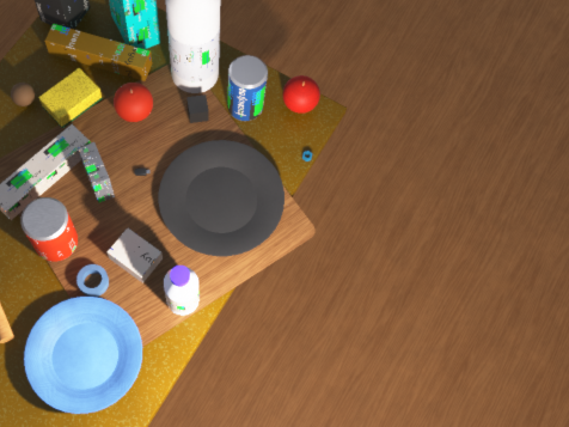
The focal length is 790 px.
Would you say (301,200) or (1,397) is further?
(301,200)

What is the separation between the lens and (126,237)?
1.298m

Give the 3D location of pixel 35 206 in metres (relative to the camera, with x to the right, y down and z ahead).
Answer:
(-0.392, -0.011, 1.224)

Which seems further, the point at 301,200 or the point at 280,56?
the point at 280,56

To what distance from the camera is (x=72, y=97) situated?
138.4 centimetres

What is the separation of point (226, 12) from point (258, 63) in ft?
4.137

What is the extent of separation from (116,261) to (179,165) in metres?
0.205

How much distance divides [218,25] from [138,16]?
168mm

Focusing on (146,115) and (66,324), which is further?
(146,115)

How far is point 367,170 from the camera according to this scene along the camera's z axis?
2.370 metres

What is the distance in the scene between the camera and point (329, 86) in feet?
8.090

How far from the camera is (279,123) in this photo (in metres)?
1.444

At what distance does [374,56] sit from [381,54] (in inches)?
0.99

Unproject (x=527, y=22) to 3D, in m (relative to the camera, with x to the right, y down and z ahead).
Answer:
(0.781, -0.616, 2.618)

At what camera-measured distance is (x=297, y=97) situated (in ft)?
4.608

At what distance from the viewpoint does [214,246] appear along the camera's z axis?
4.359 feet

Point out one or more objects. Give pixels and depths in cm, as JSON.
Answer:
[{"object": "plate", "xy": [221, 197], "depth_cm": 137.3}, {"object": "box", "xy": [98, 52], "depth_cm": 141.4}, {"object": "can", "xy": [246, 87], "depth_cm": 133.0}]

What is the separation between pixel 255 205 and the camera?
1373 millimetres
